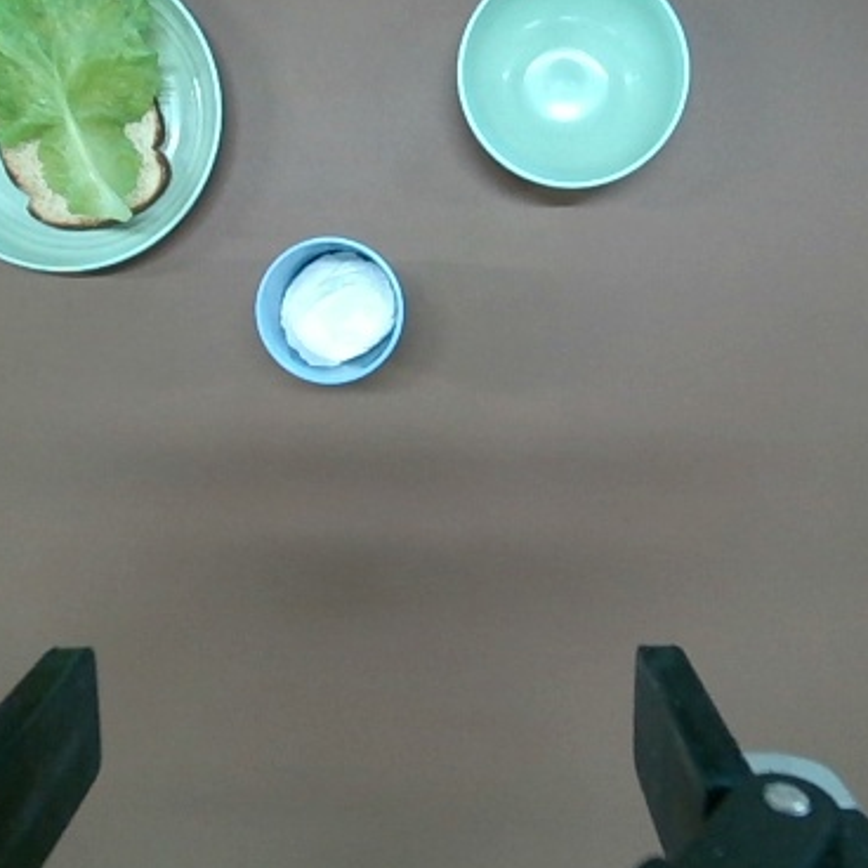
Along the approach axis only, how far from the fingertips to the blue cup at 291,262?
375 millimeters
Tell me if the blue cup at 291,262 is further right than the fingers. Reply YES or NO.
NO
